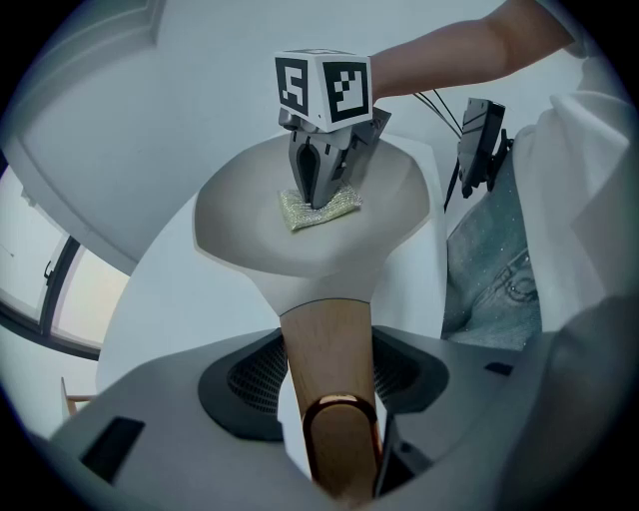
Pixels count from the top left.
Tell me the distance between the camera and the spot at (412,250). Use centimetres.
=> Roughly 20.5 cm.
I'd like the distance from the camera to the spot at (193,157). Use centimetres.
=> Roughly 81.4 cm.
Depth reading at the spot at (284,204)? Use centimetres.
=> Roughly 23.5 cm.
